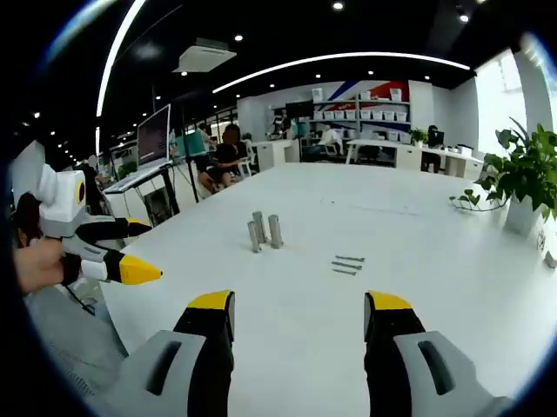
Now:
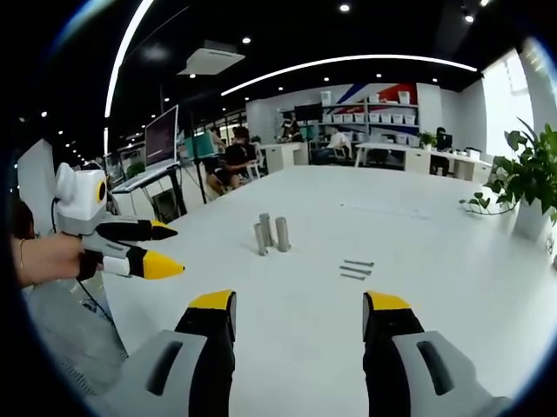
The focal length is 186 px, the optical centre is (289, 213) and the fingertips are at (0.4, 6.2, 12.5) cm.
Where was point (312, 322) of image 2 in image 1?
[307, 317]
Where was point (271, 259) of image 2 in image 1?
[265, 256]
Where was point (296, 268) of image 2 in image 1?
[290, 265]
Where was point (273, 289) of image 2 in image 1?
[268, 286]
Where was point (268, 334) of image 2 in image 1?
[265, 330]
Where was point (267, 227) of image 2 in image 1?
[260, 225]
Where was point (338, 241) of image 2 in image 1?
[330, 238]
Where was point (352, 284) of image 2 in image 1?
[344, 280]
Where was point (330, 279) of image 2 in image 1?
[323, 276]
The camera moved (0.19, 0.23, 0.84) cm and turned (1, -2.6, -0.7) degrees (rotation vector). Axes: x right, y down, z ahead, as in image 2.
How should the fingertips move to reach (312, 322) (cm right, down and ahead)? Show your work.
Match in image 1: (307, 317)
Lens distortion: too large to triangulate
Depth ≈ 20.0 cm
Right of the camera ≈ 2.7 cm
Down from the camera ≈ 13.6 cm
From the fingertips = (right, down, depth) − fingertips = (2.7, 13.6, 20.0) − (0.4, 6.2, 12.5) = (2.3, 7.4, 7.5) cm
Between the fingers? no
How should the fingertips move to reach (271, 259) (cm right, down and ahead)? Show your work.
Match in image 1: (265, 256)
Lens distortion: small
With the camera's turn undone = (265, 256) rotated by (-1, 2.6, 0.7) degrees = (273, 259)
Parallax in x = 273 − 271 = 2 px, too small to triangulate
Depth ≈ 33.2 cm
Right of the camera ≈ -3.4 cm
Down from the camera ≈ 8.5 cm
From the fingertips = (right, down, depth) − fingertips = (-3.4, 8.5, 33.2) − (0.4, 6.2, 12.5) = (-3.8, 2.3, 20.7) cm
Between the fingers? no
